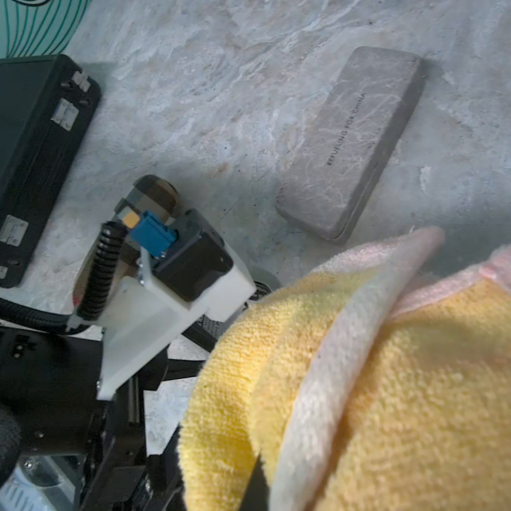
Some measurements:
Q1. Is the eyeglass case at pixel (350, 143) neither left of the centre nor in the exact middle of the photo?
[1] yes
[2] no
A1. [1]

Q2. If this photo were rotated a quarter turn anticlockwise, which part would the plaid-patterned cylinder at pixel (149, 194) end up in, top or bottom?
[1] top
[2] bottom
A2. [2]

